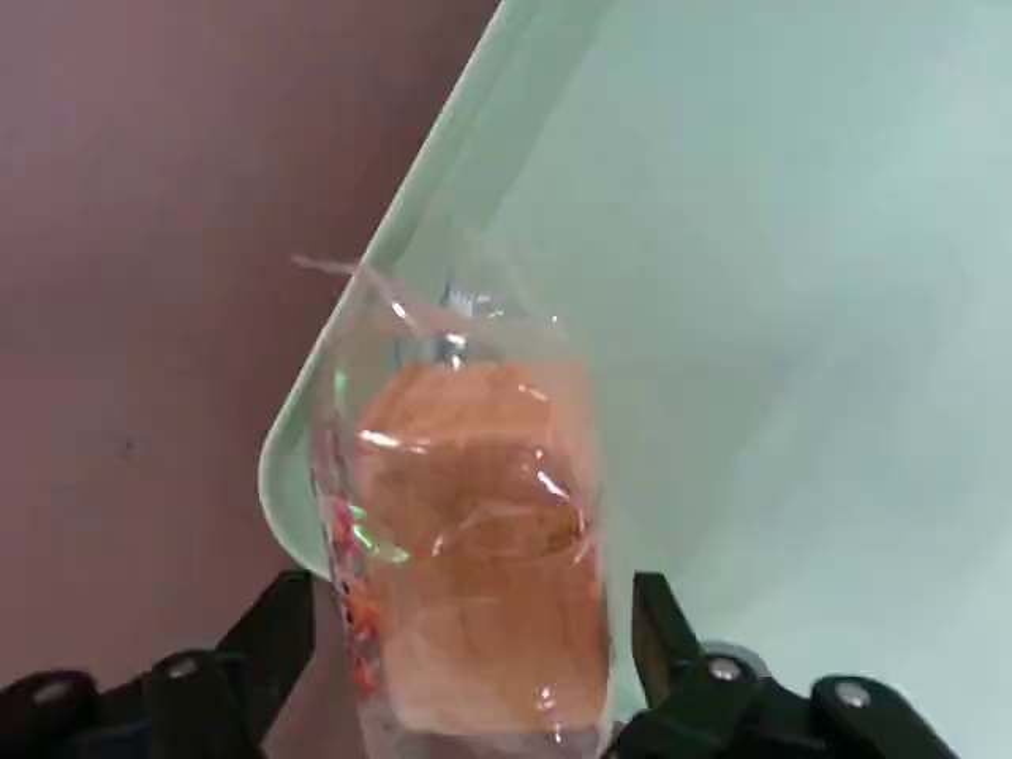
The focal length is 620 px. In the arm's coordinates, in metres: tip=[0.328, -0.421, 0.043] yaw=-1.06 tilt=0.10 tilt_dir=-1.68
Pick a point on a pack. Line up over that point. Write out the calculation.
Pack: pixel (467, 546)
Spot straight below the gripper: (476, 587)
Error right in the picture ≈ -0.002 m
Error up in the picture ≈ 0.022 m
Picture right, in the arm's axes = (cos(yaw), sin(yaw)) = (cos(-1.06), sin(-1.06)) = (0.489, -0.872)
Picture up, in the arm's axes = (-sin(yaw), cos(yaw)) = (0.872, 0.489)
Move = error right × picture right + error up × picture up = -0.002 × (0.489, -0.872) + 0.022 × (0.872, 0.489) = (0.018, 0.013) m
New position = tip + move = (0.328, -0.421) + (0.018, 0.013) = (0.346, -0.408) m
Distance to move = √(0.018² + 0.013²) = 0.022 m
Lined up to begin with (within 0.02 m)? 0.022 ≥ 0.02, so no
